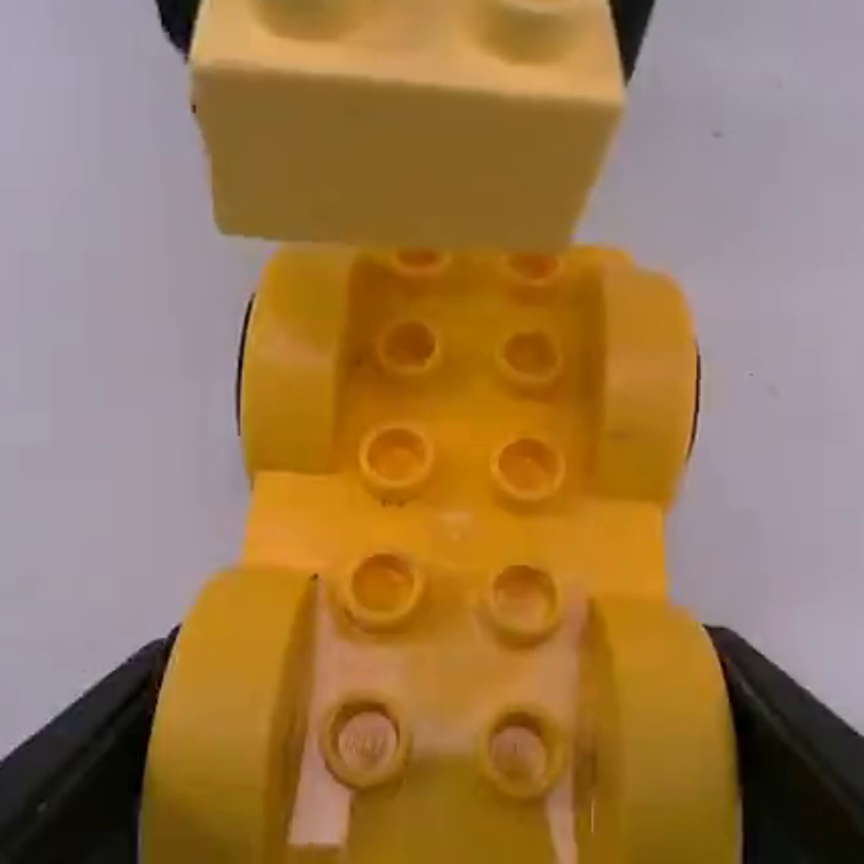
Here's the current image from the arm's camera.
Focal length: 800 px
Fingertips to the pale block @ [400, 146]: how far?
Around 2.5 inches to the pale block @ [400, 146].
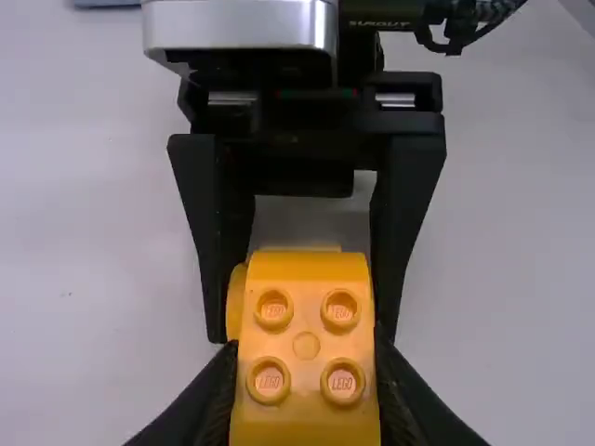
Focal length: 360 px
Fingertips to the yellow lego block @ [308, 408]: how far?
Around 0.7 inches to the yellow lego block @ [308, 408].
